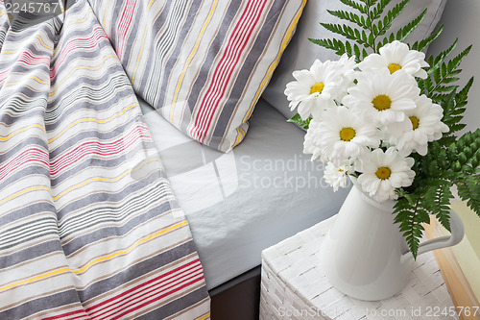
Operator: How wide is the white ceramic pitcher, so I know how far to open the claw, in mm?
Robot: About 182 mm.
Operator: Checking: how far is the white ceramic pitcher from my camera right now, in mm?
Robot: About 1048 mm.
